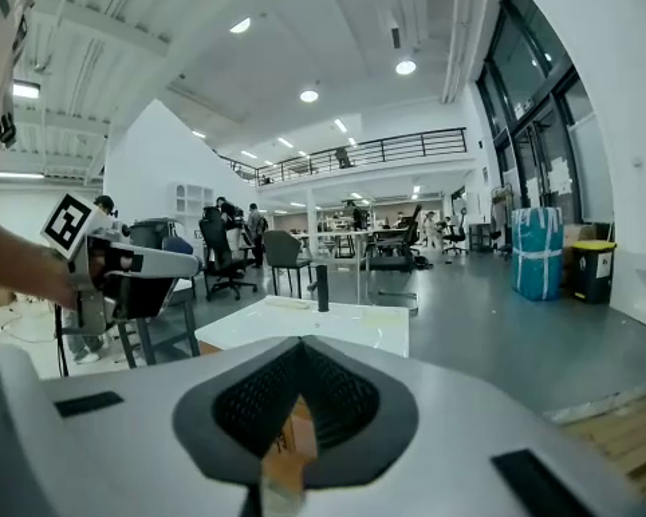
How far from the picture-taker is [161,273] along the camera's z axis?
0.175 m

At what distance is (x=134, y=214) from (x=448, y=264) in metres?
5.521

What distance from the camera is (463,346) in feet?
3.877

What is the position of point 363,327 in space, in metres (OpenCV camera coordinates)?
(0.129, 0.216, 0.622)

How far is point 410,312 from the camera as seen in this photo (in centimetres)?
179.5

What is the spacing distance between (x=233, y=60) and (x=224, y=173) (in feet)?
10.992

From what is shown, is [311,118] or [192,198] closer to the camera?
[192,198]

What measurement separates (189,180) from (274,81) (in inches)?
169.22

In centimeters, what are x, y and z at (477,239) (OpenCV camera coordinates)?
(410.1, -43.1, 471.5)

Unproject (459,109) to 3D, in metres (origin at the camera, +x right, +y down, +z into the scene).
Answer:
(4.171, -4.276, 4.524)

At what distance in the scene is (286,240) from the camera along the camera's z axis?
6.484 feet

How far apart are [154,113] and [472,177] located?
25.431 ft

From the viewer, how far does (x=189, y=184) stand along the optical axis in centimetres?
332.2

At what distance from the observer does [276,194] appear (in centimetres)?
695.3

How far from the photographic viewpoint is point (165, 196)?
2.902 meters

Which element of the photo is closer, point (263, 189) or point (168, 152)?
point (168, 152)

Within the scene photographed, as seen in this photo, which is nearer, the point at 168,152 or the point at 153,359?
the point at 153,359

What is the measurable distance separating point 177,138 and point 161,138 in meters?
0.386

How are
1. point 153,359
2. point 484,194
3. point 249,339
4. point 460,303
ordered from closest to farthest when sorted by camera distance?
1. point 249,339
2. point 153,359
3. point 460,303
4. point 484,194

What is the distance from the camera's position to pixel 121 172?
189.3 centimetres

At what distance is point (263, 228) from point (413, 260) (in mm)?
3449

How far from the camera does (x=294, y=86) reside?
16.536ft

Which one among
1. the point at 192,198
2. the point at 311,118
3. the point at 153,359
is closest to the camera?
the point at 153,359
